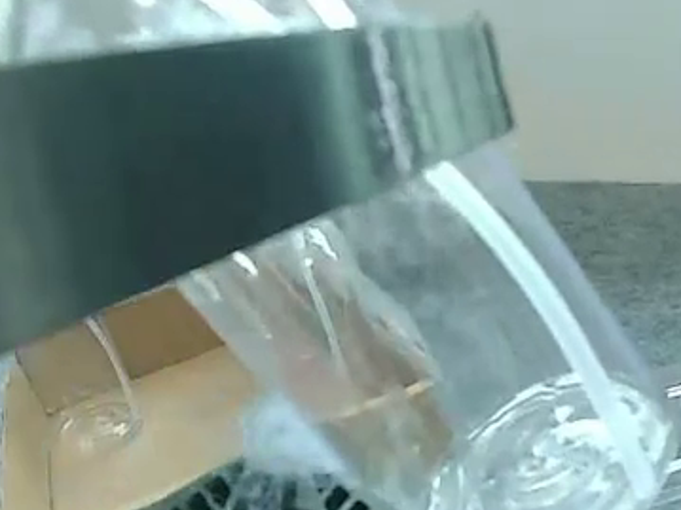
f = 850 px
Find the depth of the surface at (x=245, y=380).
About 38.6 cm.

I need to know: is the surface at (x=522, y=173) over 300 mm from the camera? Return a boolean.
True

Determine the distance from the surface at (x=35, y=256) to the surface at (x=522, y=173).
About 46.2 cm.

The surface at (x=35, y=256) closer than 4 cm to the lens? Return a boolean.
False

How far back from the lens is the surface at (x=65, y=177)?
About 6.3 cm.

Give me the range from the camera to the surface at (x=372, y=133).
About 7.4 cm.

